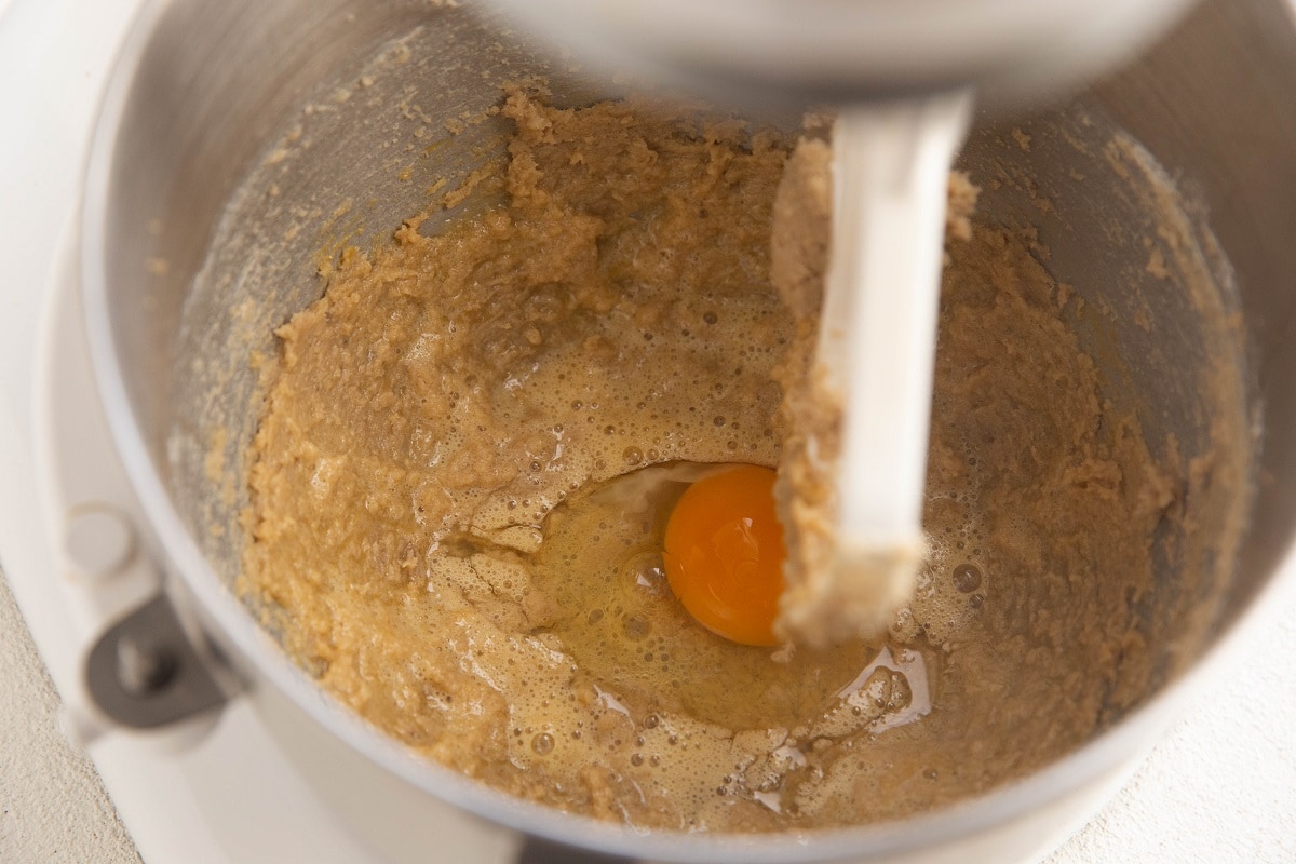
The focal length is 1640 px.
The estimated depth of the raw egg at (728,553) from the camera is 364 mm.
